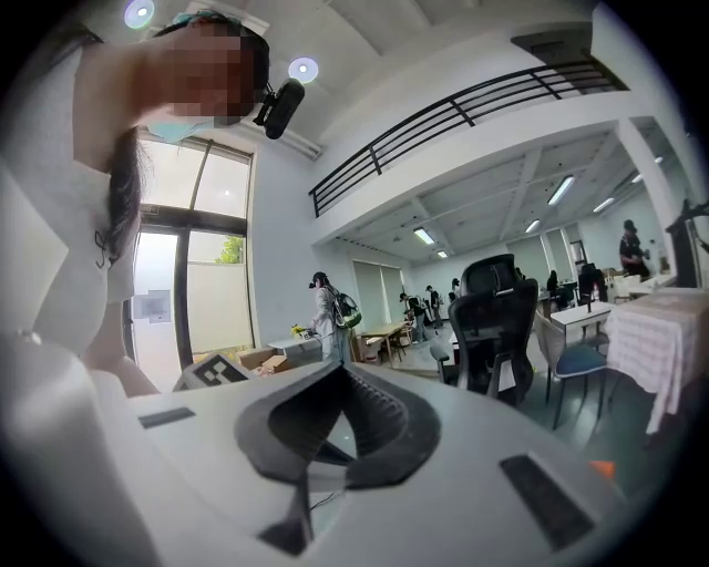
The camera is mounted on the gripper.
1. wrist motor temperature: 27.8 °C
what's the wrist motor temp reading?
27.8 °C
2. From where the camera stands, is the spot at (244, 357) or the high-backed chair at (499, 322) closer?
the high-backed chair at (499, 322)
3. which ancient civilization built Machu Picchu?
Machu Picchu was built by the Inca.
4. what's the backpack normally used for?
It's for carrying things on your back.
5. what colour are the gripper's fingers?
The gripper's fingers are black.
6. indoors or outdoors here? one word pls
Indoors
